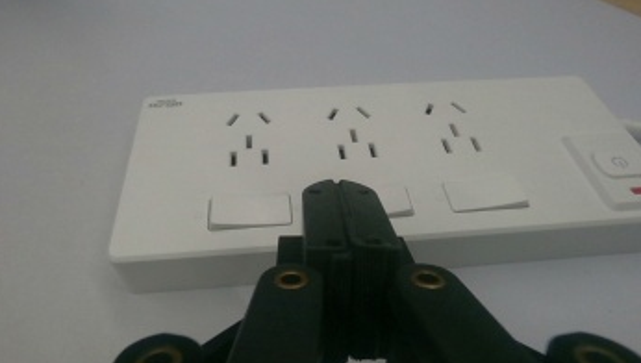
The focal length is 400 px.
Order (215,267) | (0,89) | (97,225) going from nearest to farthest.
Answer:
1. (215,267)
2. (97,225)
3. (0,89)

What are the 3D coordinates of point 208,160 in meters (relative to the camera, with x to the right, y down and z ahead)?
(-0.046, -0.009, 0.164)

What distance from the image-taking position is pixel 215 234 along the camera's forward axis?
14.1 cm

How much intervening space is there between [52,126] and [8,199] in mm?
48

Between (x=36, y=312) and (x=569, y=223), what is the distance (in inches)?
7.95

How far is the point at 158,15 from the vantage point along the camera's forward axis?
27.3 cm

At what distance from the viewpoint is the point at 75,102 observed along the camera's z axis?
21.6cm

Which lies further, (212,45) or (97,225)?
(212,45)

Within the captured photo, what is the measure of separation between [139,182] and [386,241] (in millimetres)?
113

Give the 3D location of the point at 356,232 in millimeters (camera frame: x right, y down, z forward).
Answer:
(7, 10, 82)

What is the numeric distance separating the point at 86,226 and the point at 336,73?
0.522ft

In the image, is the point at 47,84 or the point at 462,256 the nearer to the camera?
the point at 462,256

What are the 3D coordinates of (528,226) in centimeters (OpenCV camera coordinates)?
(7.6, 1.7, 15.3)

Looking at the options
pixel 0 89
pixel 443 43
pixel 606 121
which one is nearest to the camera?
pixel 606 121

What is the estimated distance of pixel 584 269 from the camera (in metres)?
0.17

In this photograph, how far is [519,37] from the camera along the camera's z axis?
27.8cm

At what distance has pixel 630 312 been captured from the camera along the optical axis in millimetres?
160

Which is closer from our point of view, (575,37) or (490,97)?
(490,97)

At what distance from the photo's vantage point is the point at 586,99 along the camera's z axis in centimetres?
20.2

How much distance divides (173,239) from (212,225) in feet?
0.05

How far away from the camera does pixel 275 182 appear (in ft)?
0.52

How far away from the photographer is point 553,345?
5.9 cm

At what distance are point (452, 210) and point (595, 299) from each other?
68 millimetres
